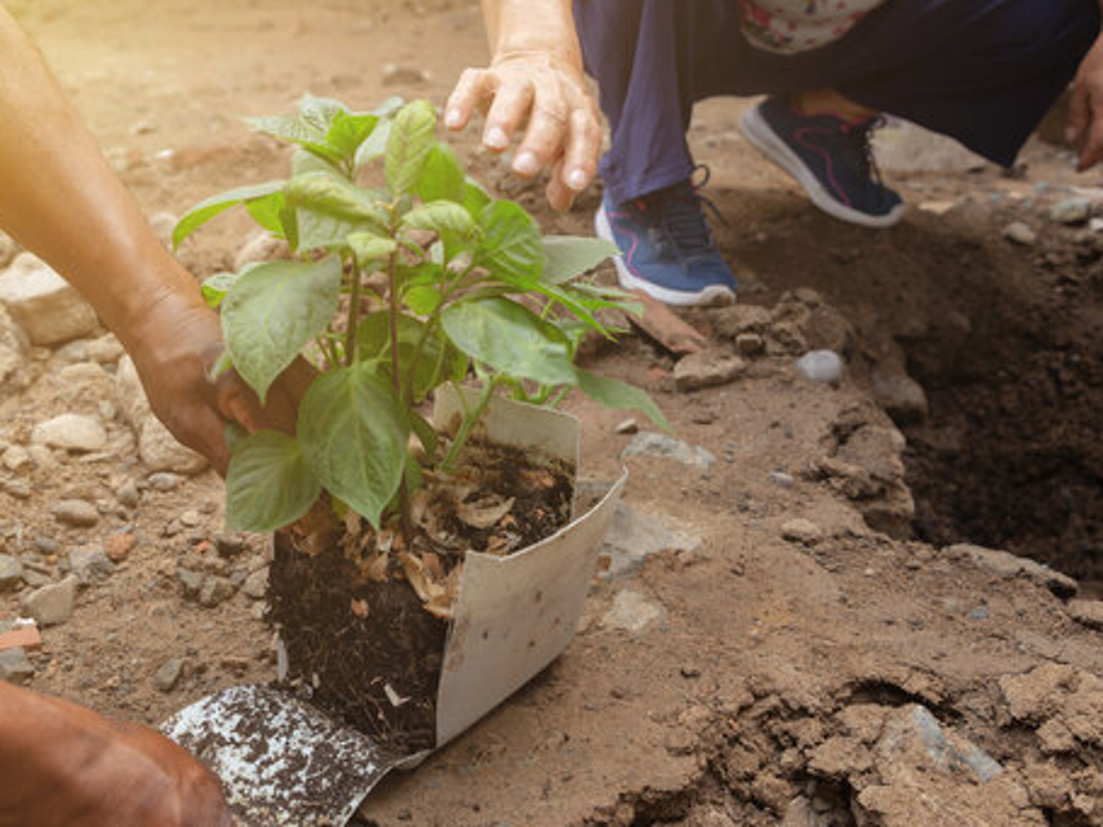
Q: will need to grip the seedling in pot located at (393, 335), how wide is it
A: about 26.5 centimetres
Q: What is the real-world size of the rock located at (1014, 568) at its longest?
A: about 9.8 centimetres
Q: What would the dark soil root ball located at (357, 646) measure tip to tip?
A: about 14.9 centimetres
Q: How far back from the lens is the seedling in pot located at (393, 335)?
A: about 82.1 centimetres
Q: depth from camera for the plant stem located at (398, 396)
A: about 83.7 centimetres
